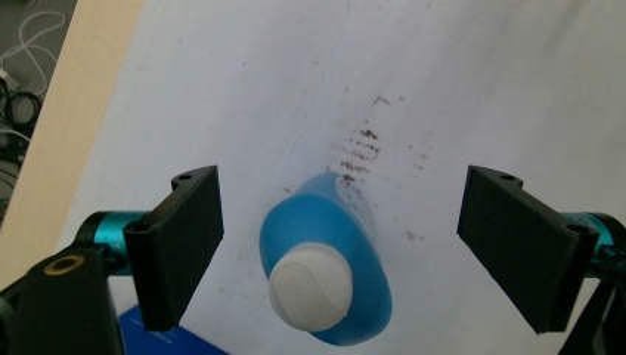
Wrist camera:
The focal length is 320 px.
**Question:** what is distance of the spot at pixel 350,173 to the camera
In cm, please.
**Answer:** 30.7

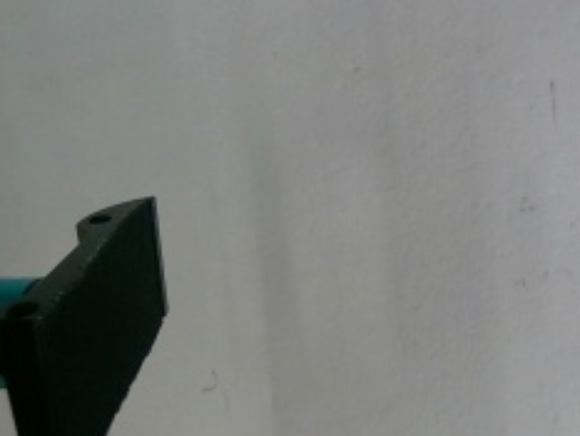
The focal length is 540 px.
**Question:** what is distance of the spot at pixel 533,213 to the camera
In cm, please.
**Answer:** 19.4

